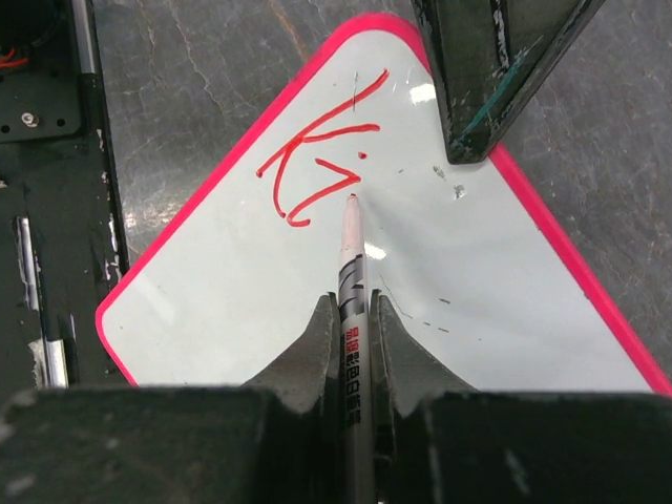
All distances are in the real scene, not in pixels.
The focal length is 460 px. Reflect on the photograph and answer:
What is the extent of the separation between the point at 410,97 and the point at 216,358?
189 millimetres

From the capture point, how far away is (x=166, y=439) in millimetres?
33

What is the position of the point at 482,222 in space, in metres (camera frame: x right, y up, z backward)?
(0.056, 0.011, -0.169)

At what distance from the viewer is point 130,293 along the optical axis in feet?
0.97

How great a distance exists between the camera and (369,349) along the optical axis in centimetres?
9.9

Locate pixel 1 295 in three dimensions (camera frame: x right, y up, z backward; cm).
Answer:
(-25.2, -3.3, -35.6)

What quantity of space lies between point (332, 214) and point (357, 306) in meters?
0.08

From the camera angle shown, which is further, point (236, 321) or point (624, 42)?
point (624, 42)

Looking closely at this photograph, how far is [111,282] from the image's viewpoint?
14.32 inches

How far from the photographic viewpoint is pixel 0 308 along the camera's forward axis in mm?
356

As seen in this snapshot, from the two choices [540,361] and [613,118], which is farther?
[613,118]

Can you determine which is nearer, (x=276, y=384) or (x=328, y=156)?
(x=276, y=384)

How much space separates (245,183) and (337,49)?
0.255ft

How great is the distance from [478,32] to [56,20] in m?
0.36

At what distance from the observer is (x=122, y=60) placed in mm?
381

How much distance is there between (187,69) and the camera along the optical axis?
15.05 inches

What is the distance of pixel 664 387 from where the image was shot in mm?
156

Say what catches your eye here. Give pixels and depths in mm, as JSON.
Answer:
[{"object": "grey table", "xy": [656, 127], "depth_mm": 395}, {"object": "marker", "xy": [351, 247], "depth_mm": 160}, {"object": "whiteboard", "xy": [236, 284], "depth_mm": 247}]
